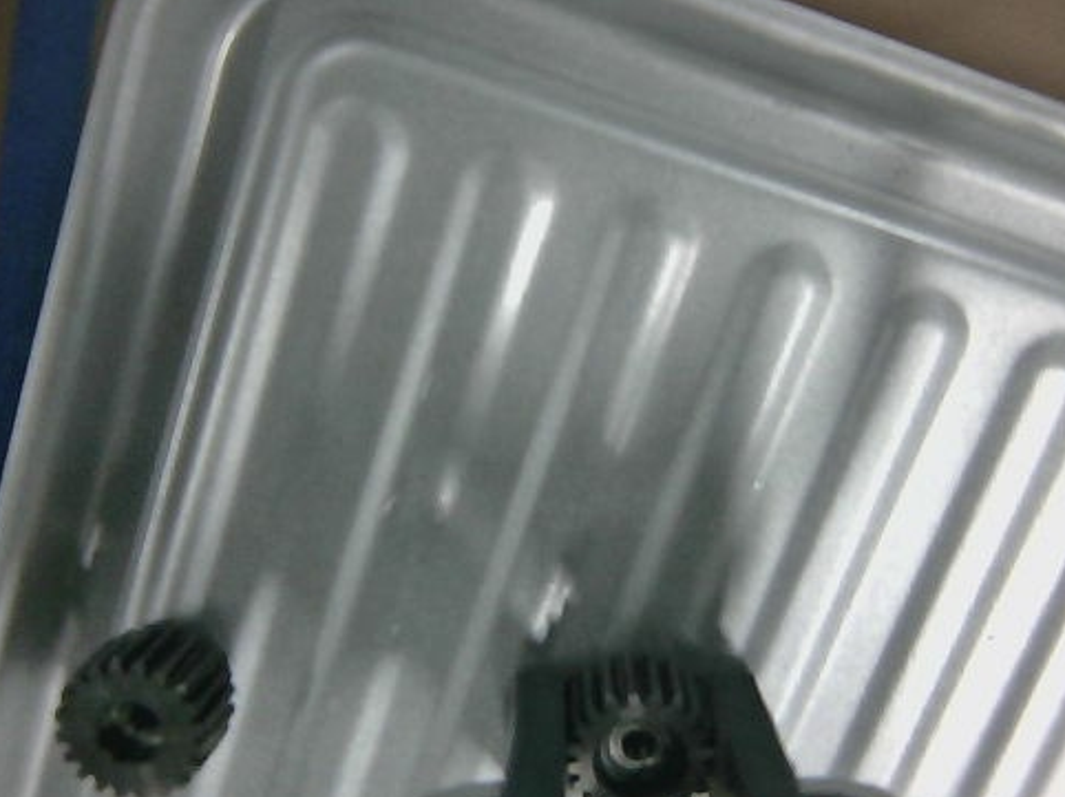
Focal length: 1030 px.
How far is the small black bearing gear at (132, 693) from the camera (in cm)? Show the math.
Real span ≈ 2.1 cm
Edge pixels: (93, 654), (203, 763)
Span in pixels = √((203 − 93)² + (763 − 654)²) = 155 px
Distance = focal length × real span ÷ span in pixels = 1030 × 2.1 ÷ 155 = 14.0 cm
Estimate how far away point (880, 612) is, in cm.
15.5
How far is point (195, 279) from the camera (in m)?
0.140
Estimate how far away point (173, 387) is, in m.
0.143
